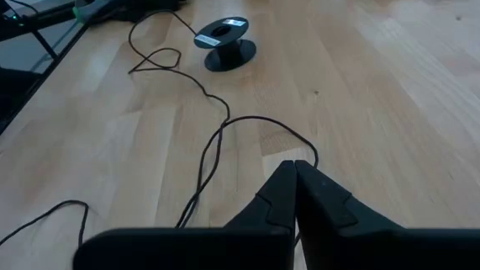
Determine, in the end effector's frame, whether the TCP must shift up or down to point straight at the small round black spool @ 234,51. Shift up.
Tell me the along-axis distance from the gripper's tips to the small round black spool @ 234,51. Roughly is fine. 24 cm from the fingertips.
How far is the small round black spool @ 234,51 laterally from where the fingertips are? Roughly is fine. 5 cm to the left or so.
